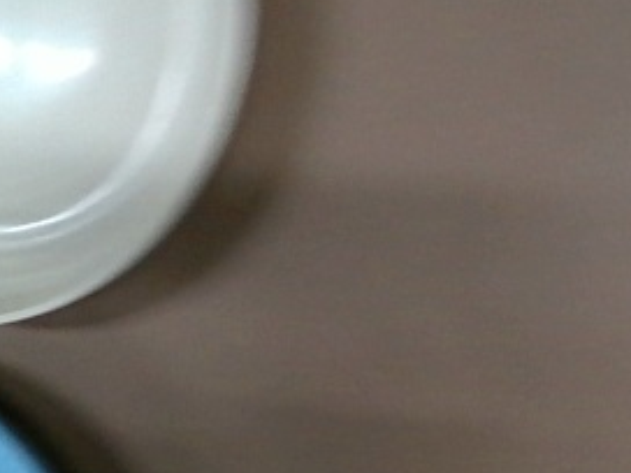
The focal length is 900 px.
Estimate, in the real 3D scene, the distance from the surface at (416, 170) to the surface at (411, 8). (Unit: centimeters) approximately 4.8 cm
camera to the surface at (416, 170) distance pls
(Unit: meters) approximately 0.272 m
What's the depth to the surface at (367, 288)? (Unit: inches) approximately 11.0 in
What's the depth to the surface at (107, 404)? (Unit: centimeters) approximately 30.5 cm
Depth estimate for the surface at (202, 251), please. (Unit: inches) approximately 11.5 in
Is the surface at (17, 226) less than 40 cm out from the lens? yes
